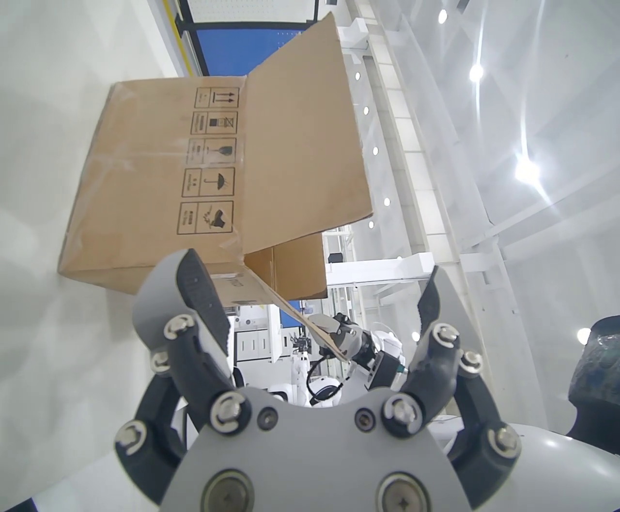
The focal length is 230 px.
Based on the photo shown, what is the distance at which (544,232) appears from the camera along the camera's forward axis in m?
5.109

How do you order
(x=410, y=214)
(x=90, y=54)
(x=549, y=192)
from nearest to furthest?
(x=90, y=54), (x=549, y=192), (x=410, y=214)

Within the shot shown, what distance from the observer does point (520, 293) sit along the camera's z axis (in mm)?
5724

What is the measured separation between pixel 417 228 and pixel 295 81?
7.837m

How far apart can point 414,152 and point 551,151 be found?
3468 millimetres

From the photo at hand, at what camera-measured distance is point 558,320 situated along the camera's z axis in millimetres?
4805

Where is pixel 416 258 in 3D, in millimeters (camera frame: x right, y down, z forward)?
(3041, 75, 7055)

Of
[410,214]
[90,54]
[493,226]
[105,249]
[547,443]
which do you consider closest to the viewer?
[105,249]

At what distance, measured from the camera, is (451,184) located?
6873mm

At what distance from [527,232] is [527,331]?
8.118 ft

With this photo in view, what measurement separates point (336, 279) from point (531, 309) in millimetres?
5117

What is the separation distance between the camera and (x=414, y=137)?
287.94 inches

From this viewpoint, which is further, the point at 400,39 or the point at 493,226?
the point at 400,39

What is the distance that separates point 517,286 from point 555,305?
0.992 metres

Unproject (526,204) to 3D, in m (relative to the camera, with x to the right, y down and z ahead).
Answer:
(5.012, -1.218, 5.288)

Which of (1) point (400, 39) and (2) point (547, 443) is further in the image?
(1) point (400, 39)

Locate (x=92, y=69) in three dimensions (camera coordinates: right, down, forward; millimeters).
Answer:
(-235, -195, 217)

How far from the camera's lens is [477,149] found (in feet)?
20.033

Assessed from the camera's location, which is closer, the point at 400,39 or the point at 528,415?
the point at 528,415

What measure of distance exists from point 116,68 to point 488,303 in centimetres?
820.1

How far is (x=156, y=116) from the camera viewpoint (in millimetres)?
231

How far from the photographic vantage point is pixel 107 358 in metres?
0.225

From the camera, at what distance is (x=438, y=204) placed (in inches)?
277.74
